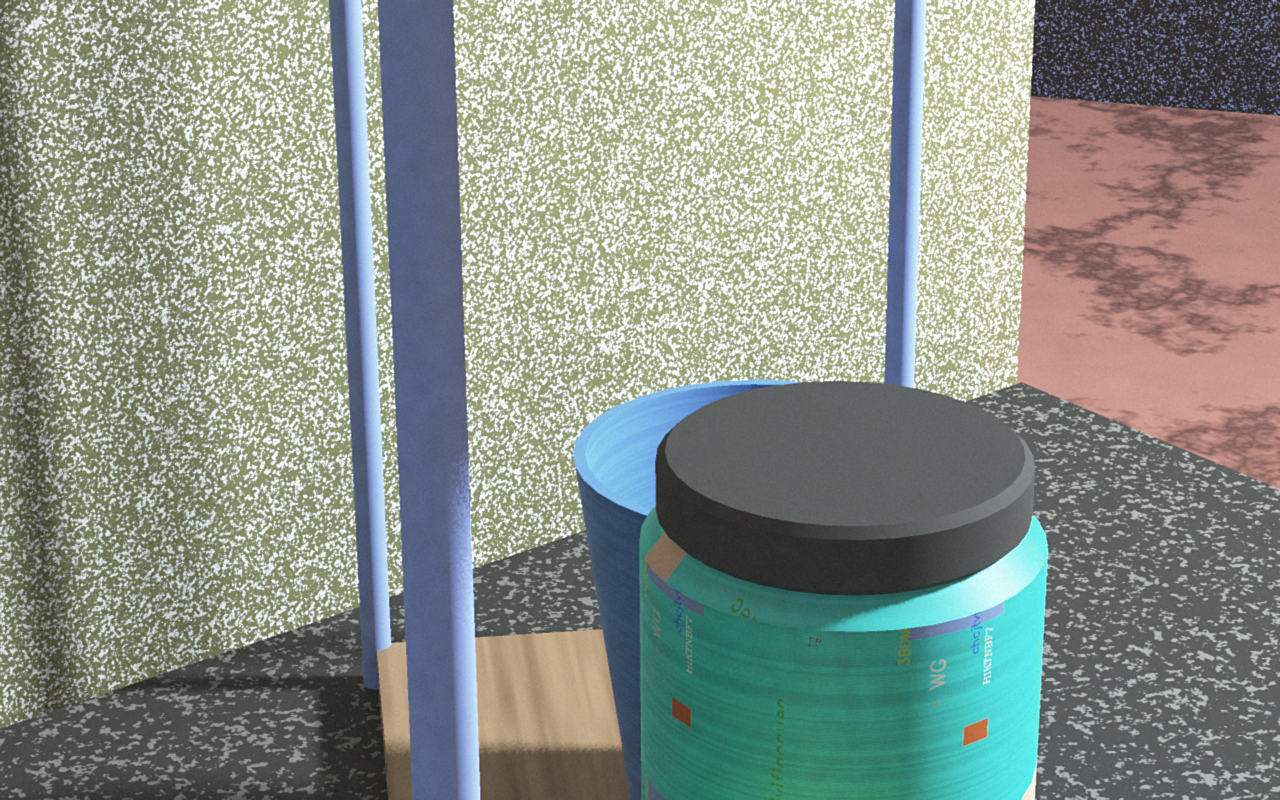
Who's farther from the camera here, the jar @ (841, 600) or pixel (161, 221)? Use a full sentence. In terms of distance to the camera, between the jar @ (841, 600) and pixel (161, 221) the larger belongs to pixel (161, 221).
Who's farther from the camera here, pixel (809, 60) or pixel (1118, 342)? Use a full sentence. In terms of distance to the camera, between pixel (809, 60) and pixel (1118, 342) the larger belongs to pixel (1118, 342).
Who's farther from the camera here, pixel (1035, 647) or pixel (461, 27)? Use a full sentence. In terms of distance to the camera, between pixel (1035, 647) and pixel (461, 27) the larger belongs to pixel (461, 27).
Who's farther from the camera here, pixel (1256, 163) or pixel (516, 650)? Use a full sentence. In terms of distance to the camera, between pixel (1256, 163) and pixel (516, 650) the larger belongs to pixel (1256, 163).
